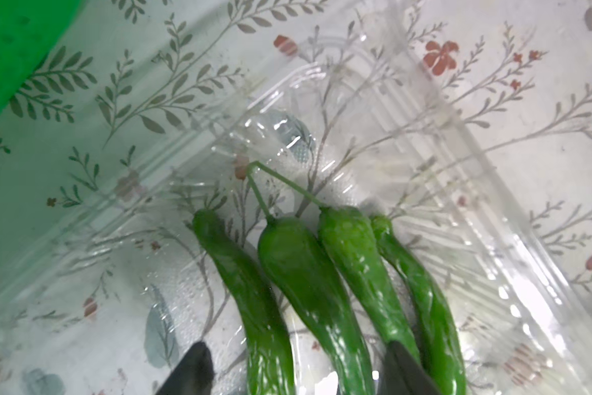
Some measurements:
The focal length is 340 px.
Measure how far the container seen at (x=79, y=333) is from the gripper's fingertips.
0.103 meters.
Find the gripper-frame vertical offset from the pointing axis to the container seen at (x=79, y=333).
0.036 meters down.
